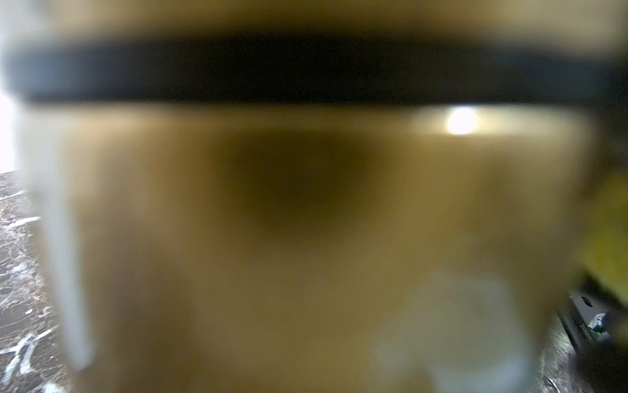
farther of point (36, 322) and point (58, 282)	Point (58, 282)
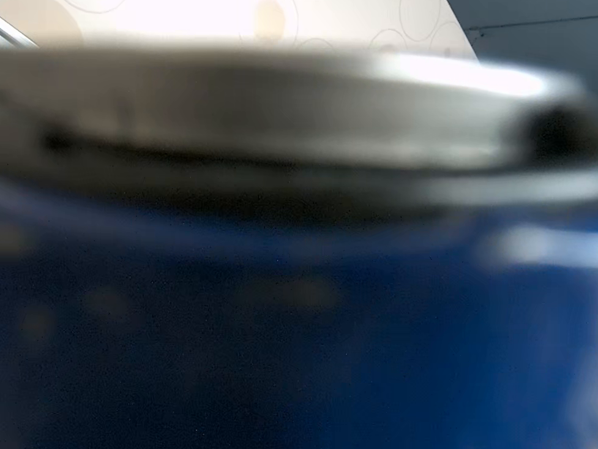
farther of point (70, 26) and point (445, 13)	Point (445, 13)
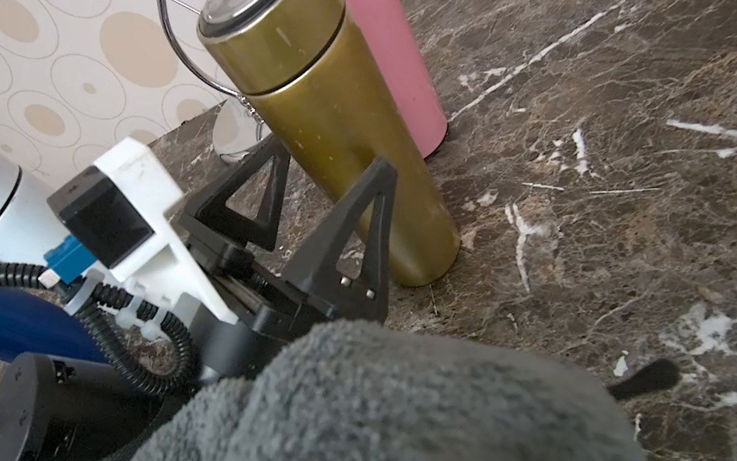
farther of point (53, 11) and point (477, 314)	Point (53, 11)
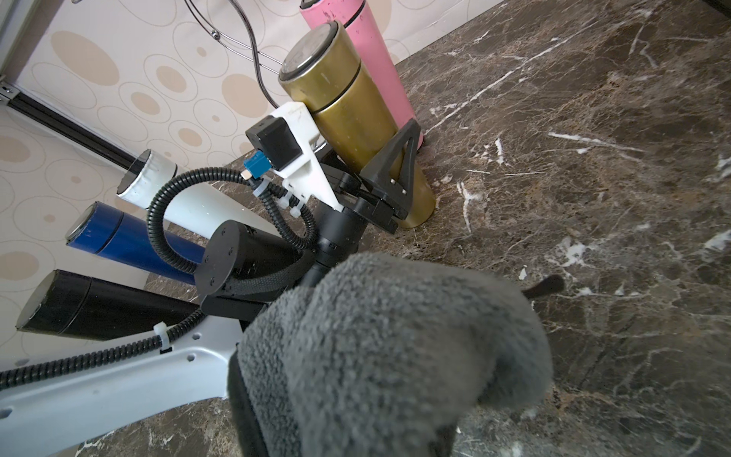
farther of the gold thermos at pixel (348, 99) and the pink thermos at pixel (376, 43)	The pink thermos
